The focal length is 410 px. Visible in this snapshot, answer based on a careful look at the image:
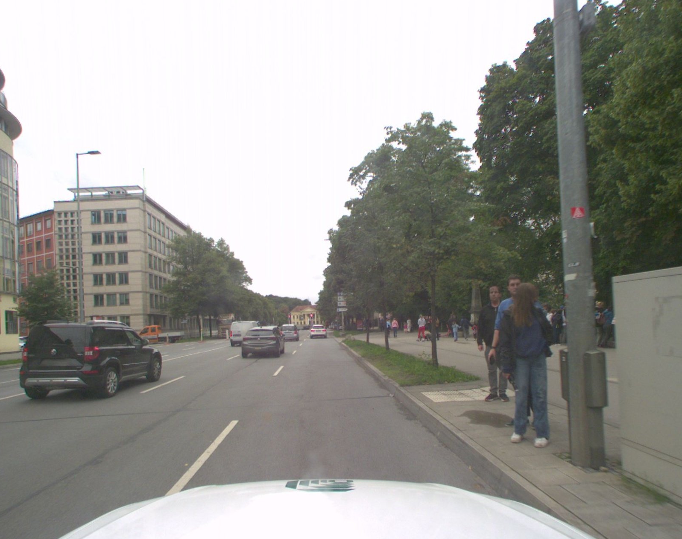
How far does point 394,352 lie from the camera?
15.9 meters

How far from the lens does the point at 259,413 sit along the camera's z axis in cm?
675

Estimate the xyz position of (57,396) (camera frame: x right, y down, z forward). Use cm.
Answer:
(-630, 276, 853)

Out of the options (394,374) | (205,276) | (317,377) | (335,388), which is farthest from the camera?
(205,276)

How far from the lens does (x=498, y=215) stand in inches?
391

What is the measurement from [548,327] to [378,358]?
10567mm

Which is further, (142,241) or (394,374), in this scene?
(142,241)

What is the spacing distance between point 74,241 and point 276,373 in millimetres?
60474

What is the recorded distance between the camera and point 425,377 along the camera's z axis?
8.86m

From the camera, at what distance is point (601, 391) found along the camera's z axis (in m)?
3.65

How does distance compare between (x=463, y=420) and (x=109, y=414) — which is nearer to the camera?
(x=463, y=420)

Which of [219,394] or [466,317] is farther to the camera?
[466,317]

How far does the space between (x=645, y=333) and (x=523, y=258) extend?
1569 centimetres

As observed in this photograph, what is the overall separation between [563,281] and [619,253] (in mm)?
27745

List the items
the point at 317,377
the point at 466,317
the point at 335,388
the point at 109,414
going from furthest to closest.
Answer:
the point at 466,317 > the point at 317,377 > the point at 335,388 > the point at 109,414

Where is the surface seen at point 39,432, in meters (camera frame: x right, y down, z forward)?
(-4.44, 2.35, 5.58)

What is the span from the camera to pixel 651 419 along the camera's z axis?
10.3 ft

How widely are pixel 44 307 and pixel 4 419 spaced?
22.0m

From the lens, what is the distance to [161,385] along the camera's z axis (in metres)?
10.0

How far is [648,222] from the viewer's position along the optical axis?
16.2 metres

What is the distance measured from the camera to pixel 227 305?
227 feet

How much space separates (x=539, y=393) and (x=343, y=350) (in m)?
17.3

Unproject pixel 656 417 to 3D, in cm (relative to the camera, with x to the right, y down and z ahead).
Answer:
(233, 109, 312)
